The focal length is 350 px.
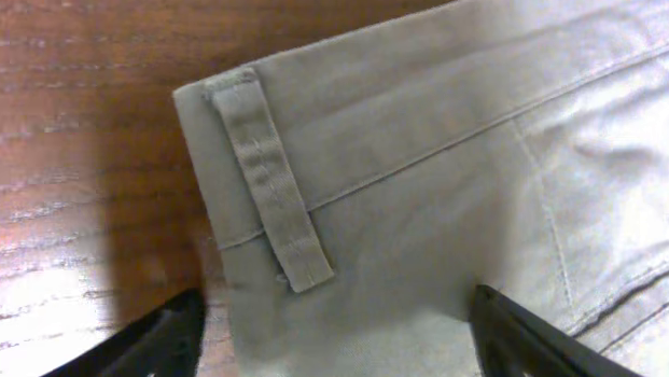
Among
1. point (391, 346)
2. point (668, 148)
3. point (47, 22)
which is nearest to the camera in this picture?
point (47, 22)

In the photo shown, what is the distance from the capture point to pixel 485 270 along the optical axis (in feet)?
0.342

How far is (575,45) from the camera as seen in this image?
0.358 feet

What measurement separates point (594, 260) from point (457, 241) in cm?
5.3

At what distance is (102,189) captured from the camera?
8.5 centimetres

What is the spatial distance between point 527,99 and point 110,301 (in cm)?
13.1

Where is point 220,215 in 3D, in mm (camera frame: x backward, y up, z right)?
(-90, -7, -29)

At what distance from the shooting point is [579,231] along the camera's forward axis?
112 mm

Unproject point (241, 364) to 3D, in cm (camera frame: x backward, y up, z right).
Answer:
(-9.5, -4.8, -2.5)

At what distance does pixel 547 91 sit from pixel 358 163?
65 mm

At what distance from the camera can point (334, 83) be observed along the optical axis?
0.305 feet

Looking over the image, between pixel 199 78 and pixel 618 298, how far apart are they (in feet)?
0.492

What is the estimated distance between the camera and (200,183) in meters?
0.089

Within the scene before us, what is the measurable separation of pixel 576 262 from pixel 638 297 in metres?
0.031

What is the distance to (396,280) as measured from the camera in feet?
0.319

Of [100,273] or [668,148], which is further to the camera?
[668,148]

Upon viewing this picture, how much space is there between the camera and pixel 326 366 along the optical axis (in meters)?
0.095

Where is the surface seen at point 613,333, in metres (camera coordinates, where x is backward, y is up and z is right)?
(-0.118, -0.049, 0.095)

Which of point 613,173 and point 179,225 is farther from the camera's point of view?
point 613,173

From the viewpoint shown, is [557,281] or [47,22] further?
[557,281]

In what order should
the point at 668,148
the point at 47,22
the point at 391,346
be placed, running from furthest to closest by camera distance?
the point at 668,148
the point at 391,346
the point at 47,22

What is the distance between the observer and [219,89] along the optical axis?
3.43 inches

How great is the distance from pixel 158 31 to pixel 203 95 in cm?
1.8
